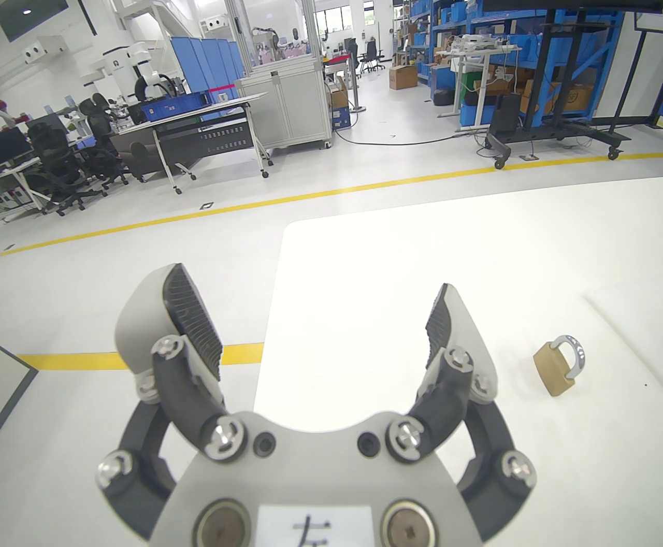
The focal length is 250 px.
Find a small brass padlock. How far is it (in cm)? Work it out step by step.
Position in the image: (553, 369)
Opposite edges: (550, 342), (573, 384)
Size in pixels = √((573 - 550)² + (384 - 342)²) = 48 px
Physical size ≈ 4.2 cm
Depth = focal length · physical size / size in pixels = 250 · 4.2 / 48 = 21.9 cm
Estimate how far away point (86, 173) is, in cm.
343.6
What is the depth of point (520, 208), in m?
0.438
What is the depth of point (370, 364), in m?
0.293
